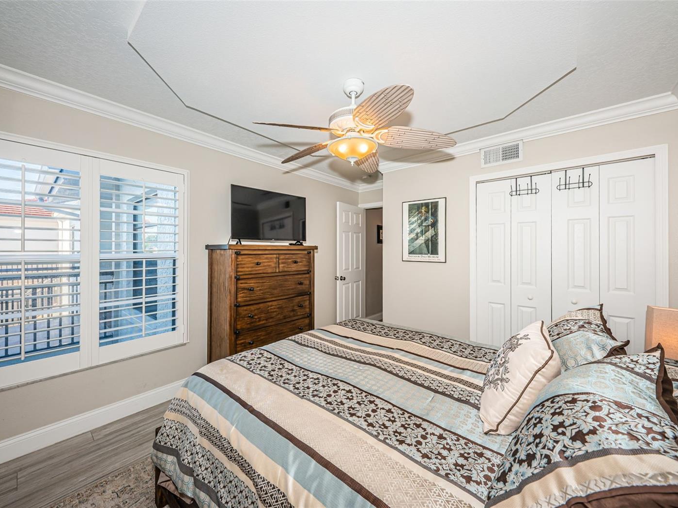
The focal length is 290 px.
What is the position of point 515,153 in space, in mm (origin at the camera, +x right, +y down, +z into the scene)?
(1857, -1066, 3069)

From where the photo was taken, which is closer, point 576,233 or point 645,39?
point 645,39

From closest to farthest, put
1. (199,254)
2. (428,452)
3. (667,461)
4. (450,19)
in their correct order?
1. (667,461)
2. (428,452)
3. (450,19)
4. (199,254)

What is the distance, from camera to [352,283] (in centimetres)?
483

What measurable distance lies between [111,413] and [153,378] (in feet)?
1.24

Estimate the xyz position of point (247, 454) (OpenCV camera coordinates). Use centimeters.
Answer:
(-36, 77, 110)

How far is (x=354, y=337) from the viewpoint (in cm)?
216

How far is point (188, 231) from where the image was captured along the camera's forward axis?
290cm

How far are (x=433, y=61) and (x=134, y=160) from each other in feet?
8.41

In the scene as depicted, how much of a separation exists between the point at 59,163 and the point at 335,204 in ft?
10.6

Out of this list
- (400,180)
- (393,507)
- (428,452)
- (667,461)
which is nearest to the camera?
(667,461)

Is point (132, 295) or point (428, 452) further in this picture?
point (132, 295)

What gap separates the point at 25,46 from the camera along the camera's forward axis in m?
1.71

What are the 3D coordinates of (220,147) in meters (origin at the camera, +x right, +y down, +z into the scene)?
(-1.32, -1.19, 3.16)

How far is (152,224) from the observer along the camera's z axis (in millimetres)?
2607

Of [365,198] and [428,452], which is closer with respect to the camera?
[428,452]

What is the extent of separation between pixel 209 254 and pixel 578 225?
12.2 feet

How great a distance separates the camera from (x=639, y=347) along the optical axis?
2538 mm

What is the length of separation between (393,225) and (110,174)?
3165mm

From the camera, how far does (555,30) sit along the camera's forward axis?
1594 mm

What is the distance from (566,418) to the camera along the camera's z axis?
72cm

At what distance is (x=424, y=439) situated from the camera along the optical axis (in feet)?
3.42

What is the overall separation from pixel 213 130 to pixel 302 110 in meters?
1.08
